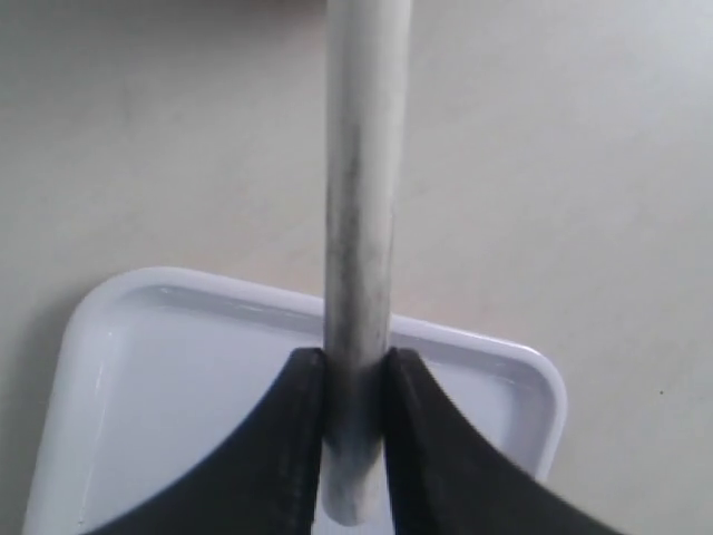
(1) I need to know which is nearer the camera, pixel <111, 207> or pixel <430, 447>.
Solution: Pixel <430, 447>.
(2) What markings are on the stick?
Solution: Faint grey smudges
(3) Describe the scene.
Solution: A pale, rounded stick runs down from the top of the view, between two dark gripper fingers. Below it is a white tray with a raised rim and rounded corners, resting on a plain greyish surface.
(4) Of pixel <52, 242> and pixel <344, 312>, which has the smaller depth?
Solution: Pixel <344, 312>.
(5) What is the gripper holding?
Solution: The gripper appears to be holding a pale, rounded stick between its dark fingers.
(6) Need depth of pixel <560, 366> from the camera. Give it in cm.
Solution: 24.9 centimeters.
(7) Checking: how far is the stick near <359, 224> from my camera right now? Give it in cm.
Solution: 9.5 centimeters.
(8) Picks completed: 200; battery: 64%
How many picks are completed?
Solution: 200 picks have been completed.
